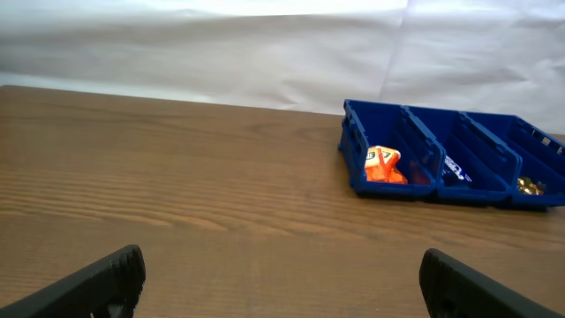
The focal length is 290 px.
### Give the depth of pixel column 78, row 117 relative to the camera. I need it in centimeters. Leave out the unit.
50.9

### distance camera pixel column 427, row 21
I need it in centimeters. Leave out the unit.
50.7

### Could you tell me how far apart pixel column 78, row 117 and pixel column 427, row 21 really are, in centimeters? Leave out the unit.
64.9

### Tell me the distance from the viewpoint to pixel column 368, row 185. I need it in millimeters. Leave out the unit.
364

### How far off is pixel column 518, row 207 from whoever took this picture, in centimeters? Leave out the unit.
39.9

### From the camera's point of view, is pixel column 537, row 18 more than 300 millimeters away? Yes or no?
yes

